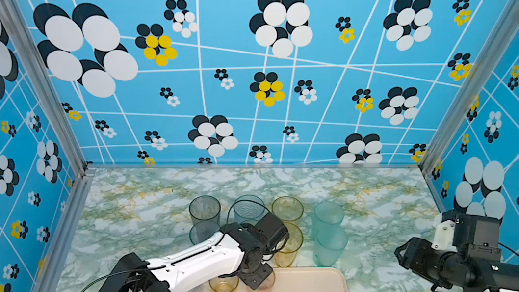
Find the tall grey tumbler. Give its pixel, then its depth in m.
(210, 208), 0.965 m
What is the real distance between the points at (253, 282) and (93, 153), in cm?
75.3
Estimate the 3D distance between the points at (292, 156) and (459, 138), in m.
0.508
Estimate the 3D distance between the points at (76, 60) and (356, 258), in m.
0.937
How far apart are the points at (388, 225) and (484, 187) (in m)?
0.267
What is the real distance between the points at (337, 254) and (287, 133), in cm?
43.9
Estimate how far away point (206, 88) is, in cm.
104.9
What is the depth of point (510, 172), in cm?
90.6
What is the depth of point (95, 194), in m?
1.163
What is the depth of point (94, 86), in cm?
103.7
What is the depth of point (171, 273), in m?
0.521
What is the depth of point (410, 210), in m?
1.108
